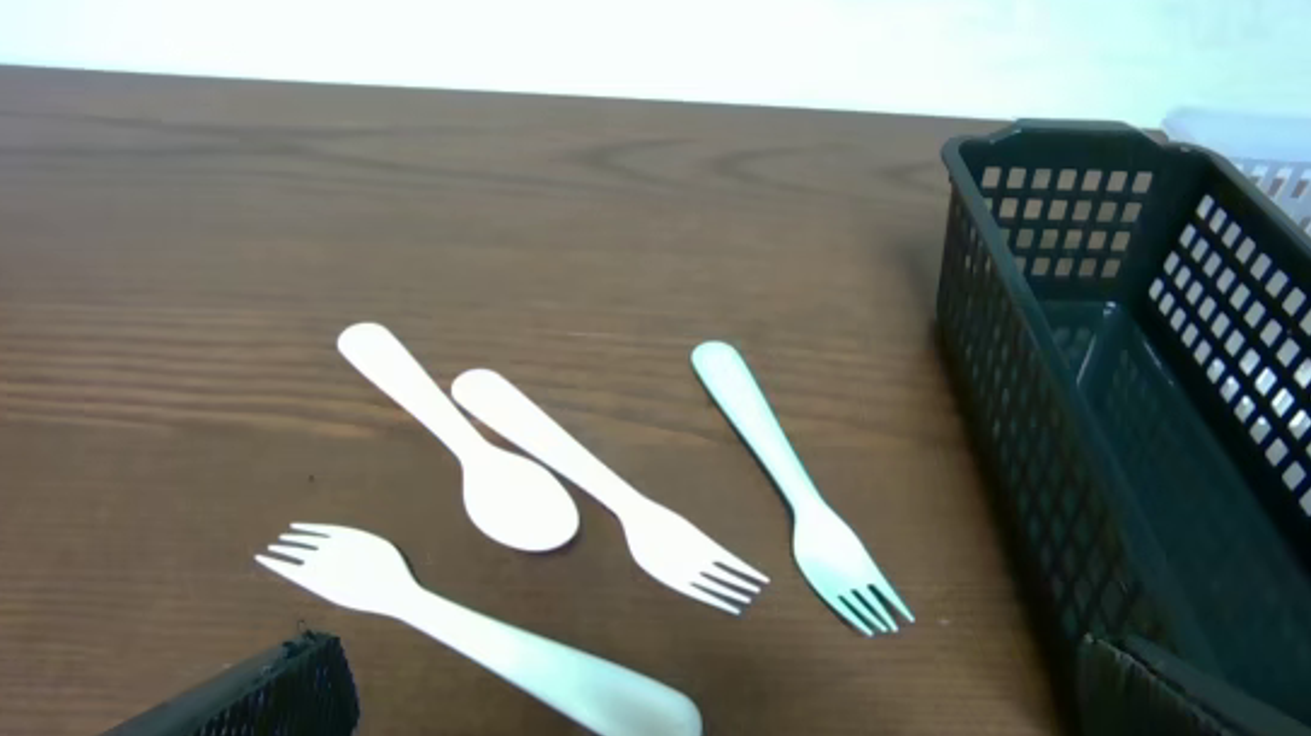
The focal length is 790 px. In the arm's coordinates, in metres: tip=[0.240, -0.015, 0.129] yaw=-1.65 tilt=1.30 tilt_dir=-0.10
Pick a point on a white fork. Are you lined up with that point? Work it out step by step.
White fork: pixel (341, 563)
Where the gripper would land if lowered vertically: below the image
Offset right in the image: about -0.111 m
Offset up in the image: about 0.111 m
Image right, in the arm's axes = (cos(yaw), sin(yaw)) = (cos(-1.65), sin(-1.65)) = (-0.079, -0.997)
Image up, in the arm's axes = (-sin(yaw), cos(yaw)) = (0.997, -0.079)
Move = offset right * image right + offset up * image up = -0.111 * (-0.079, -0.997) + 0.111 * (0.997, -0.079) = (0.119, 0.102) m
New position = tip + move = (0.240, -0.015) + (0.119, 0.102) = (0.359, 0.087) m
Length of the move = sqrt(0.119^2 + 0.102^2) = 0.157 m
Lined up (within 0.02 m)? 0.157 >= 0.02, so no
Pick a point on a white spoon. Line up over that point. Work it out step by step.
White spoon: pixel (522, 510)
Where the gripper would land if lowered vertically: below the image
Offset right in the image: about -0.055 m
Offset up in the image: about 0.137 m
Image right, in the arm's axes = (cos(yaw), sin(yaw)) = (cos(-1.65), sin(-1.65)) = (-0.079, -0.997)
Image up, in the arm's axes = (-sin(yaw), cos(yaw)) = (0.997, -0.079)
Move = offset right * image right + offset up * image up = -0.055 * (-0.079, -0.997) + 0.137 * (0.997, -0.079) = (0.141, 0.044) m
New position = tip + move = (0.240, -0.015) + (0.141, 0.044) = (0.381, 0.029) m
Length of the move = sqrt(0.141^2 + 0.044^2) = 0.148 m
Lined up before the move (within 0.02 m)? 0.148 >= 0.02, so no
